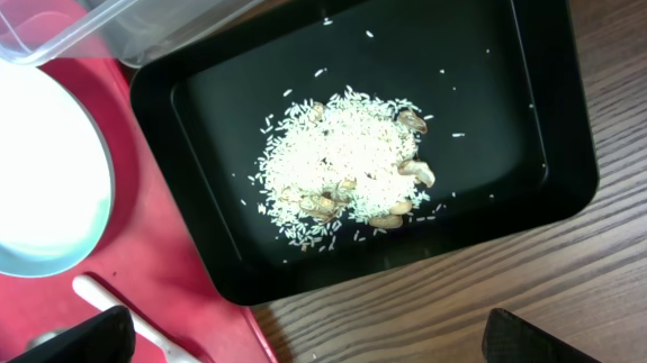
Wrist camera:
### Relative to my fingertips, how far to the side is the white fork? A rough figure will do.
left 122 mm

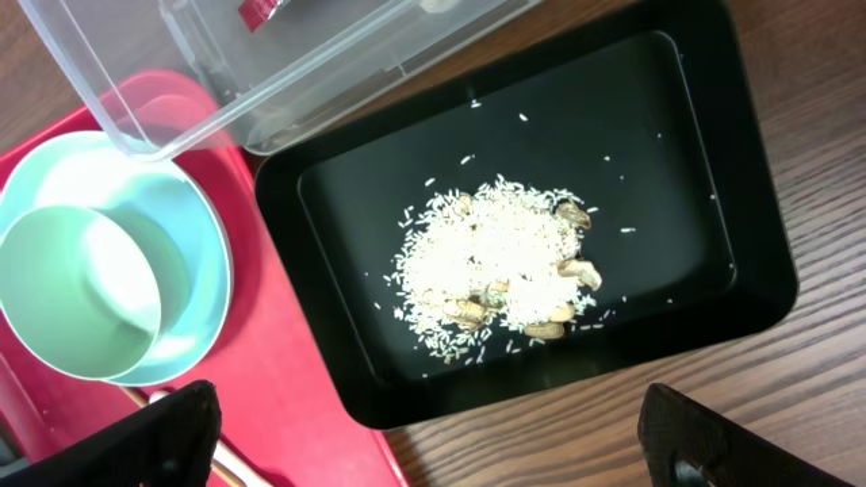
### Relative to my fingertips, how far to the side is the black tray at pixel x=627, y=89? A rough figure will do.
right 115 mm

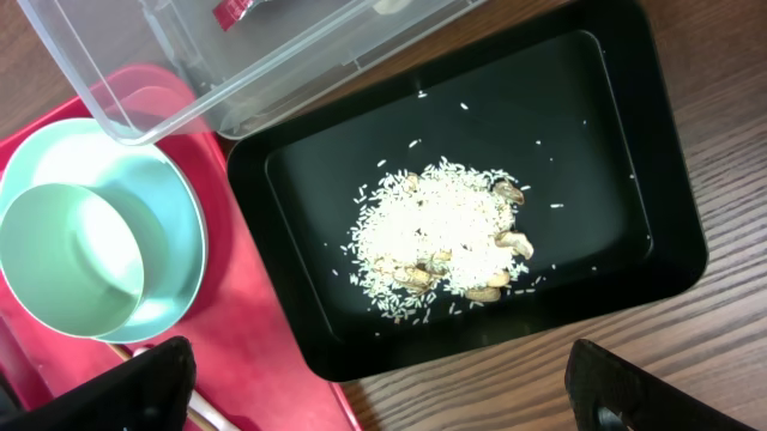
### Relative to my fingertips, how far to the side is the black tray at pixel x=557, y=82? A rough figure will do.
right 117 mm

